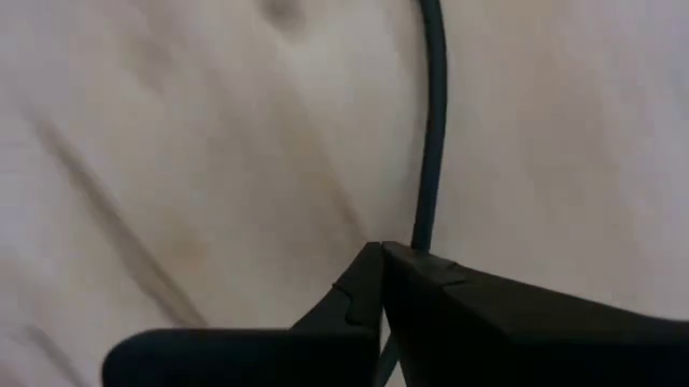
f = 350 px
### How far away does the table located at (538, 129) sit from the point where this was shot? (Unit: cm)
Approx. 11.3 centimetres.

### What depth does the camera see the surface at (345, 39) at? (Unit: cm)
Approx. 10.3 centimetres.

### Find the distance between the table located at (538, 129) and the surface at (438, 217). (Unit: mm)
Approx. 44 millimetres.

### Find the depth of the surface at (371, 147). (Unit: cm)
Approx. 10.9 centimetres.

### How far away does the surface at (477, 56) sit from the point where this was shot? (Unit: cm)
Approx. 10.8 centimetres.

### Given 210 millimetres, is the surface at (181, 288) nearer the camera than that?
Yes.

